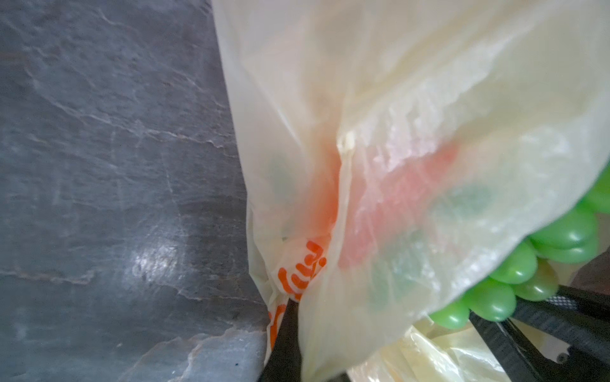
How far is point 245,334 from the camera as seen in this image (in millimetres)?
101

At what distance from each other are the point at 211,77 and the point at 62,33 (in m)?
0.05

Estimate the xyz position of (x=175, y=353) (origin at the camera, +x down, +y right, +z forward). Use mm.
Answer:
(68, -55, 92)

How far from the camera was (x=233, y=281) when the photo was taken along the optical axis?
0.10 m

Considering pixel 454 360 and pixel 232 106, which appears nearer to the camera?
pixel 232 106

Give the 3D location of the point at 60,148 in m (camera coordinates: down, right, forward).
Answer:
(-0.011, -0.083, 0.073)

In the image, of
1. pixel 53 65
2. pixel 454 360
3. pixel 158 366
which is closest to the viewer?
pixel 53 65

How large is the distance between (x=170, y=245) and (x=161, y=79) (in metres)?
0.06

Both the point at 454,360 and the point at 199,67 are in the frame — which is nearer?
the point at 199,67

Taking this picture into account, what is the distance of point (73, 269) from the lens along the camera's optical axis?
3.06 inches

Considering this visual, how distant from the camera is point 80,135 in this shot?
0.243 feet

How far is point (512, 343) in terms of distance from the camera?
0.08m

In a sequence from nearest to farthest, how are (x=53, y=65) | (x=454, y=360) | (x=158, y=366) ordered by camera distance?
(x=53, y=65) → (x=158, y=366) → (x=454, y=360)

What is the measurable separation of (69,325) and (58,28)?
0.319 feet

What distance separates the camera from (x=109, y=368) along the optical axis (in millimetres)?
85

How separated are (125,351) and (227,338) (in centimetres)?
3.9

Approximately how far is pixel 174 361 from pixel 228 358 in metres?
0.02

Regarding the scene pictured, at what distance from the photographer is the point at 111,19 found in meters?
0.07

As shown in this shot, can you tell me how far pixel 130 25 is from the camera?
7.5cm

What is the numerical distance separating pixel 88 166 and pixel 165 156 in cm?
2.4

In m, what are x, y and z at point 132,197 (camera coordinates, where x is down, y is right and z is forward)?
(0.005, -0.065, 0.081)

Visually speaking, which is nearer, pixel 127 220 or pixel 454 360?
pixel 127 220

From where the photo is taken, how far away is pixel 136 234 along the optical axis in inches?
3.25
